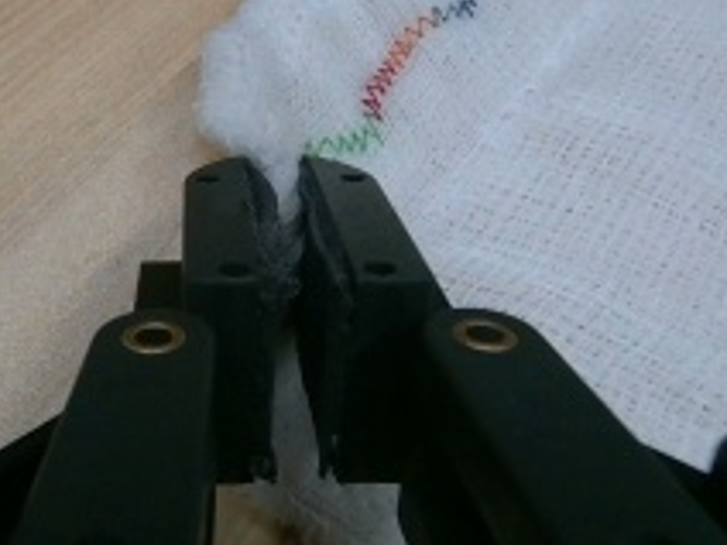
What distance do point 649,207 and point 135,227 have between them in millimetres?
76

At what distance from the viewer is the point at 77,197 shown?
0.110m

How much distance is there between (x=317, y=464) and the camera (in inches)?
3.60

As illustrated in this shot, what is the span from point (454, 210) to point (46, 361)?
0.062 metres

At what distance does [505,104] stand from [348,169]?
0.121ft

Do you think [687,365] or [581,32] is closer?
[687,365]

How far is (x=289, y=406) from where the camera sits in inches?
3.68

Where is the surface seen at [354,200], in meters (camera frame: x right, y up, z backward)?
(-0.001, 0.009, -0.092)

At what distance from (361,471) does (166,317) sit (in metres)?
0.028

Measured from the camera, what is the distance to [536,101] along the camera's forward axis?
126 mm

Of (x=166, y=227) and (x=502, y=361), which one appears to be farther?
(x=166, y=227)

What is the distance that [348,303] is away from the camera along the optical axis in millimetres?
78

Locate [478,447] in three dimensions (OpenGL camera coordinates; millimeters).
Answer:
(9, -14, -64)

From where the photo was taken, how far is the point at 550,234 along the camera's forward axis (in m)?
0.112

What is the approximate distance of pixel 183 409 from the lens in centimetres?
6.3

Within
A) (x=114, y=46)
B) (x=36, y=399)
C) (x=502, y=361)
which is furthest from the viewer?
(x=114, y=46)

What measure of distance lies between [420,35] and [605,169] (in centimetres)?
3.5

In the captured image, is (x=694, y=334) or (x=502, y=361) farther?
(x=694, y=334)

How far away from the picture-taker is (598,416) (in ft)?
0.220

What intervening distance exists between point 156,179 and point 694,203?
8.1 cm

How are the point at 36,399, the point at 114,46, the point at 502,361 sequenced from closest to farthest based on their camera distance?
the point at 502,361
the point at 36,399
the point at 114,46

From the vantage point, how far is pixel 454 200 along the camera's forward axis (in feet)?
0.366

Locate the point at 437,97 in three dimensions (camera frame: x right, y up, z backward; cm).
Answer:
(1.1, 2.7, -11.9)
